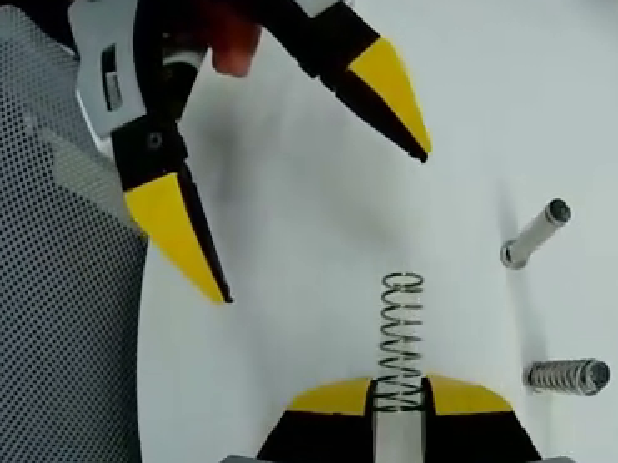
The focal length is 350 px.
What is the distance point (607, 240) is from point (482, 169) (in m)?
0.10

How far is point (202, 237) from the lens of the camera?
4.70 inches

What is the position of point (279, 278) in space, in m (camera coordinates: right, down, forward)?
(-0.017, 0.026, 0.191)

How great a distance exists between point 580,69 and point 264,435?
36.2cm

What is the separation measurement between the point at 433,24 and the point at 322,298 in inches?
9.84

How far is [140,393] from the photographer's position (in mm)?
180

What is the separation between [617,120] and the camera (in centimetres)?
19.1

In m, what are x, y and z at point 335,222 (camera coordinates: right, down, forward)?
(0.015, -0.005, 0.198)

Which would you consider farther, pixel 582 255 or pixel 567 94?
pixel 567 94

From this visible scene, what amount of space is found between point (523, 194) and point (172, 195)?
0.618ft

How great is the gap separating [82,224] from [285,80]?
0.18 metres

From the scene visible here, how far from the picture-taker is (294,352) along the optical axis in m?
0.17

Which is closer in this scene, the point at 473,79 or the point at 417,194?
the point at 417,194

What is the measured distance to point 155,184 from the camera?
109 millimetres

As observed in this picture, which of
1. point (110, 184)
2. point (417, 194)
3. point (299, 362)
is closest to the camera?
point (299, 362)

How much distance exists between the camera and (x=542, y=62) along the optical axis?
22.5cm

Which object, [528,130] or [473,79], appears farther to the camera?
[473,79]

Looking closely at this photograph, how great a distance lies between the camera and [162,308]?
19.8 cm

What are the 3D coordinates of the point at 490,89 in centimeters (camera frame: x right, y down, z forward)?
(12.9, -10.6, 21.9)

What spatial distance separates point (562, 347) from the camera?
145 mm

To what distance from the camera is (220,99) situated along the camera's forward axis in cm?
25.8

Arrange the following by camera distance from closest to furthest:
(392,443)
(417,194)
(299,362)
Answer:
(392,443), (299,362), (417,194)

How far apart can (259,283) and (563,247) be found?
17.7 centimetres
